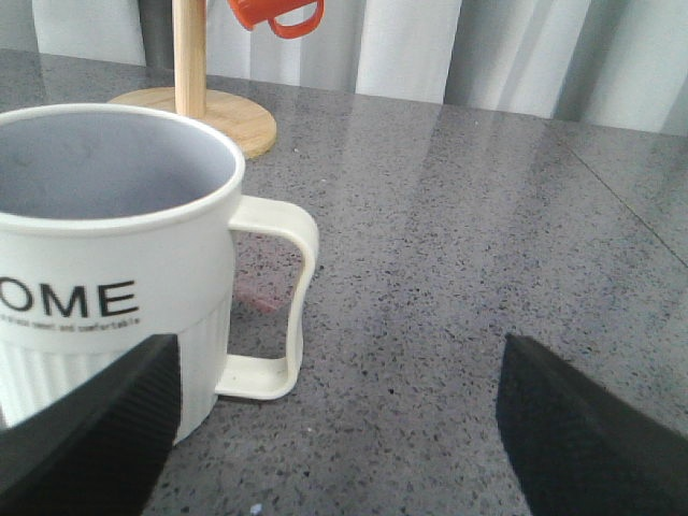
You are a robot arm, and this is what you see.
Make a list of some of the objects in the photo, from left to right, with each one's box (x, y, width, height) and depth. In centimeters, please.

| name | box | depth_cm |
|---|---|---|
| white mug | [0, 104, 318, 337] | 12.6 |
| wooden mug stand | [111, 0, 165, 158] | 41.7 |

